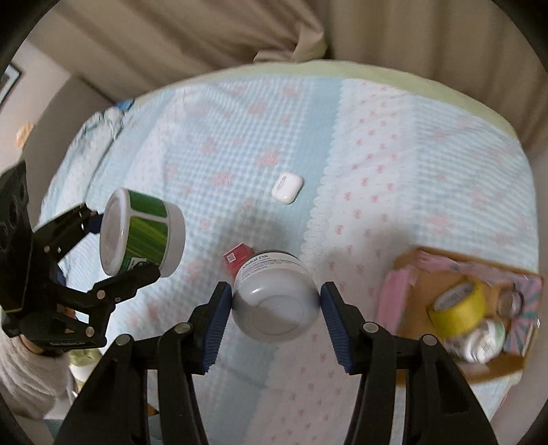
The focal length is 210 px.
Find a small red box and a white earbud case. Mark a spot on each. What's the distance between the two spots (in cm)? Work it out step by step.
Small red box: pixel (237, 257), depth ≈ 33.4 cm
White earbud case: pixel (287, 187), depth ≈ 36.1 cm
Gap across the image ≈ 14.5 cm
Depth gap = 36.1 - 33.4 = 2.7 cm
Straight-line distance = sqrt(gap across the image^2 + depth gap^2) = sqrt(14.5^2 + 2.7^2) = 14.7 cm
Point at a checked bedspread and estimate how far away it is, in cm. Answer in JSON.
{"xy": [394, 171], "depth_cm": 32.4}
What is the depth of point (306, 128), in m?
0.397
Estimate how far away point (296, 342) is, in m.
0.309
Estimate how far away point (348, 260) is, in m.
0.320
